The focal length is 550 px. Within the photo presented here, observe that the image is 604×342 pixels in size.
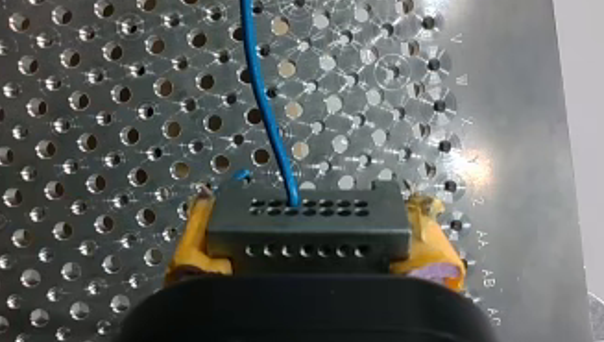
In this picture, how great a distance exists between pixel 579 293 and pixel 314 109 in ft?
0.536

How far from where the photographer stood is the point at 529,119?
0.274m

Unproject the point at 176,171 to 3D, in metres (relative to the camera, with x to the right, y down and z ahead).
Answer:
(-0.062, 0.000, 0.273)

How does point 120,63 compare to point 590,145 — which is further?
point 590,145

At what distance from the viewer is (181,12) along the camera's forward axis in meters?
0.265

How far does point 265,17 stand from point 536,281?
0.189 m

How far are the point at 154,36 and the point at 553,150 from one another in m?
0.203

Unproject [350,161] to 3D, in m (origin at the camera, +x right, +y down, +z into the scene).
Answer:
(0.024, -0.005, 0.273)

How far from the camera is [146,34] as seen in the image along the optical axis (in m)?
0.265

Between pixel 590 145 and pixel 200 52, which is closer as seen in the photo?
pixel 200 52

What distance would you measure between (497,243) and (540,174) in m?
0.040

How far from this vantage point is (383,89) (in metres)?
0.271

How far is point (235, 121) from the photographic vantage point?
10.60 inches

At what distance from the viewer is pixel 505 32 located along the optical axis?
0.890ft

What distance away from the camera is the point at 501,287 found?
27.9cm

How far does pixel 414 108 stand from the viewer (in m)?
0.272

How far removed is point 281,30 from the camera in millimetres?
270

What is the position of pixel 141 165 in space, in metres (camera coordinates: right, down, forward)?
(-0.078, -0.003, 0.269)

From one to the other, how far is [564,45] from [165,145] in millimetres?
205

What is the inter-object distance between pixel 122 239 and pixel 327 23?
0.475 feet
